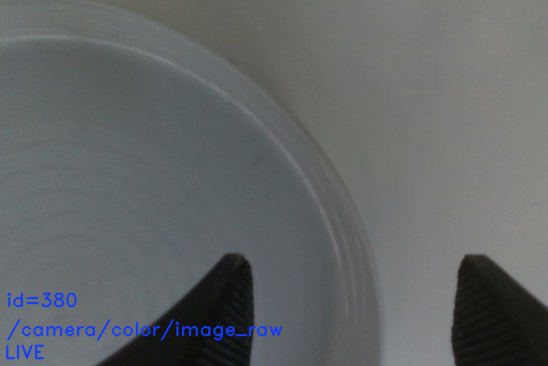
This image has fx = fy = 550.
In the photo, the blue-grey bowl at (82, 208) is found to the left of the gripper.
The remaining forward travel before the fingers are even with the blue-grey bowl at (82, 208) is 5.0 cm.
